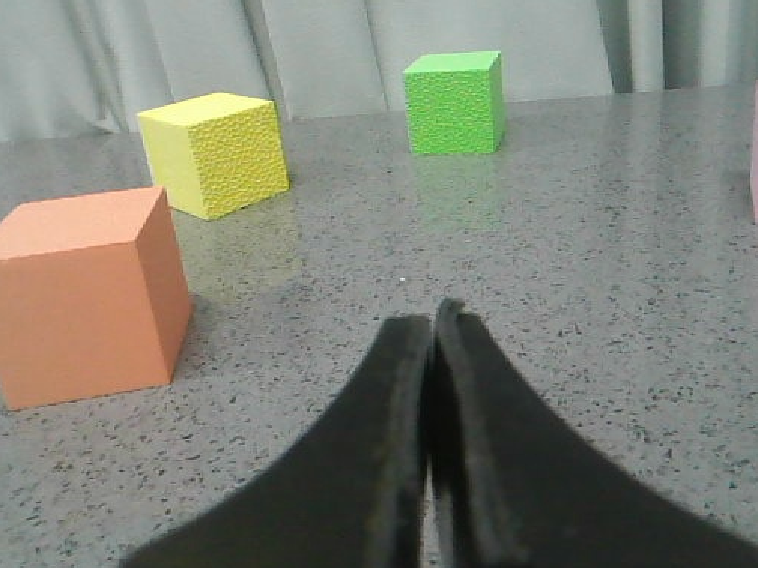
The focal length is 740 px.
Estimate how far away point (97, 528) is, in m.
0.221
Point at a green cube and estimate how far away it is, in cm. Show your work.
Position in the image: (453, 89)
Endpoints: (451, 53), (458, 152)
Apparent span = sqrt((458 - 451)**2 + (152 - 53)**2) = 99 px
Real span ~ 7.3 cm
Depth = focal length * real span / apparent span = 740 * 7.3 / 99 = 54.6 cm
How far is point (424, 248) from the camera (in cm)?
37.8
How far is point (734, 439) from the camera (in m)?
0.229
